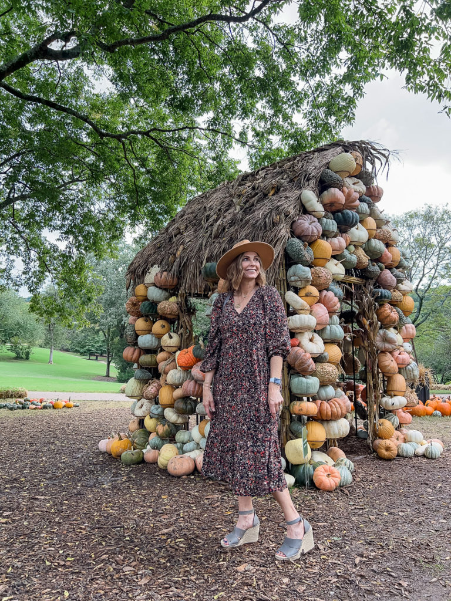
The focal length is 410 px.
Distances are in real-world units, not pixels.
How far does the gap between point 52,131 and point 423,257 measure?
59.5 feet

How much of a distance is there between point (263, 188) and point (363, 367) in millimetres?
3457

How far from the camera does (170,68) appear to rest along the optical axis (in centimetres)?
815

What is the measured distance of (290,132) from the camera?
9359 millimetres

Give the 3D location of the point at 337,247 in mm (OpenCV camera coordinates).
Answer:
(1342, -638, 4906)

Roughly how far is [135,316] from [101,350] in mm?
39119

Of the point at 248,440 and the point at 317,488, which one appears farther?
the point at 317,488

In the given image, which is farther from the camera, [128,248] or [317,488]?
[128,248]

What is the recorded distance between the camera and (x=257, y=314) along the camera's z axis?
2832 millimetres

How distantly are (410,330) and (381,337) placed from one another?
0.70 meters

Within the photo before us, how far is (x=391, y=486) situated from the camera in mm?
4305

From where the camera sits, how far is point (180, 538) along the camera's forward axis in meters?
3.00

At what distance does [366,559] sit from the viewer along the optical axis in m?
2.71

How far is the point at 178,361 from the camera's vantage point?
5.09m

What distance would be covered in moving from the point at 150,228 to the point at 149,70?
3.58 meters

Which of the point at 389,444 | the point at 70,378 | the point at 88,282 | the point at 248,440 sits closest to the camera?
the point at 248,440

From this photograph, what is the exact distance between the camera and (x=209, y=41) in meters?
8.30

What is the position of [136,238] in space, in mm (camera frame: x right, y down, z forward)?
(-2407, -1676, 11062)

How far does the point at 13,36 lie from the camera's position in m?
8.35

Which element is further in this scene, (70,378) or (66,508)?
(70,378)

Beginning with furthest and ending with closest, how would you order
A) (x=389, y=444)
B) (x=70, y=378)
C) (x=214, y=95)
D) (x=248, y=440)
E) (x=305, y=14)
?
(x=70, y=378) → (x=214, y=95) → (x=305, y=14) → (x=389, y=444) → (x=248, y=440)

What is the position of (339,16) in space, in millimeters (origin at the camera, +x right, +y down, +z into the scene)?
(1780, -4457, 6406)

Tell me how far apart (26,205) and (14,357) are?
2873cm
